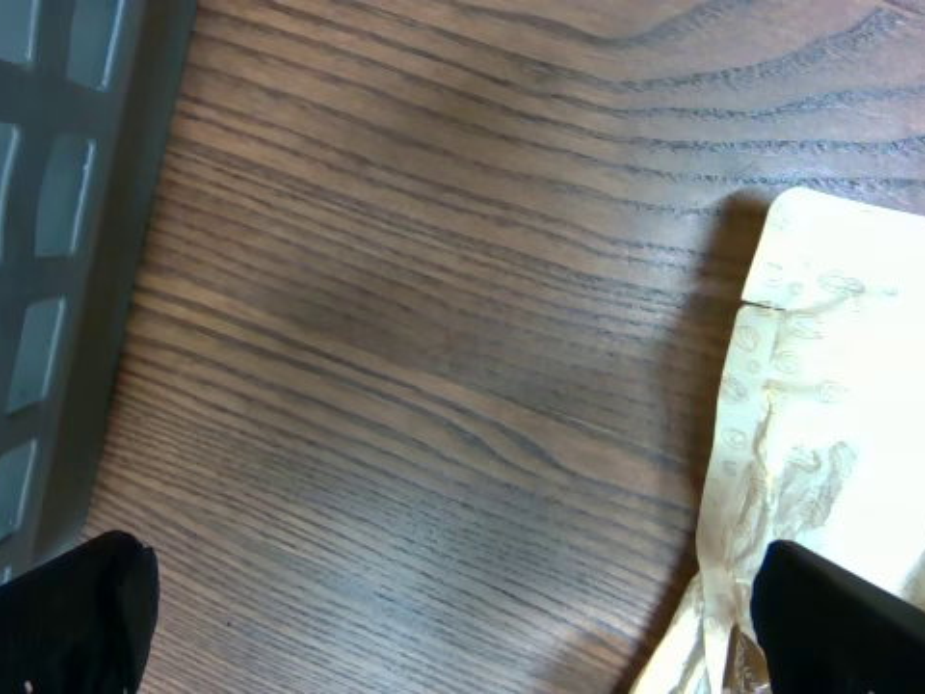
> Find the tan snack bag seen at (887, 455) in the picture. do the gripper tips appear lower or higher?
lower
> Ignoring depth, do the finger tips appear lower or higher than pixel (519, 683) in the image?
higher
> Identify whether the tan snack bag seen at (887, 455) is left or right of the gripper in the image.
right
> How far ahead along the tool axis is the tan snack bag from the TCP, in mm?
30
